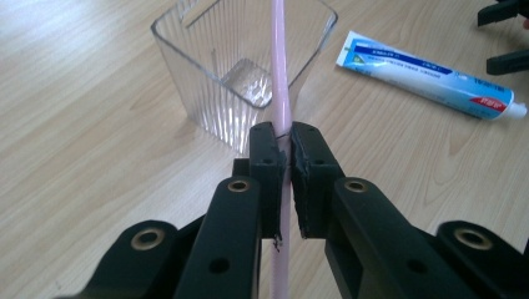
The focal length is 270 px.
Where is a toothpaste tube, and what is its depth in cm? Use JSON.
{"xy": [456, 90], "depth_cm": 29.5}
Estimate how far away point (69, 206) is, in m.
0.232
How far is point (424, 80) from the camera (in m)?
0.300
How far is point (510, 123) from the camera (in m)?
0.324
